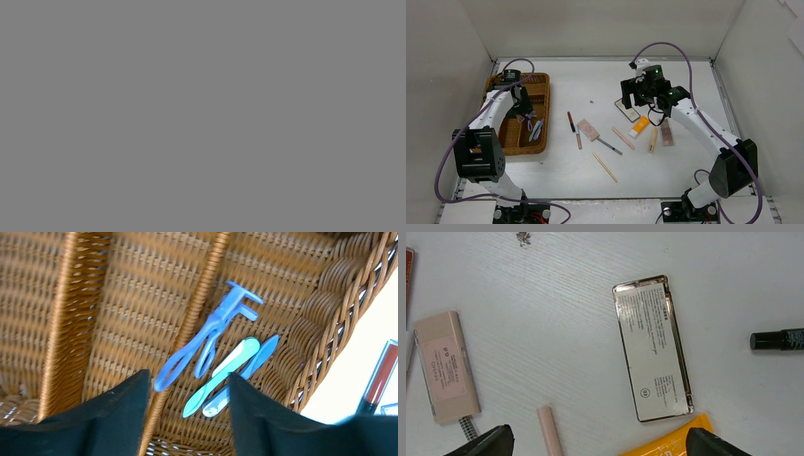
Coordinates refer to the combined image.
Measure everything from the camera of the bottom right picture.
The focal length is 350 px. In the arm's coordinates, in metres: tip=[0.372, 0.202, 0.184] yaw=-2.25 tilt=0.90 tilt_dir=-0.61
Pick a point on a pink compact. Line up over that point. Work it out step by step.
Pink compact: pixel (446, 366)
Spot straight below the gripper: (618, 416)
Offset right in the image ≈ -0.165 m
Offset up in the image ≈ 0.050 m
Image right, in the arm's axes = (cos(yaw), sin(yaw)) = (cos(-2.25), sin(-2.25)) = (-0.628, -0.778)
Image up, in the arm's axes = (-sin(yaw), cos(yaw)) = (0.778, -0.628)
Move = offset right × image right + offset up × image up = -0.165 × (-0.628, -0.778) + 0.050 × (0.778, -0.628) = (0.143, 0.097) m
New position = tip + move = (0.372, 0.202) + (0.143, 0.097) = (0.515, 0.299) m
Distance to move = √(0.143² + 0.097²) = 0.173 m
Lined up before the move (within 0.02 m)? 0.173 ≥ 0.02, so no
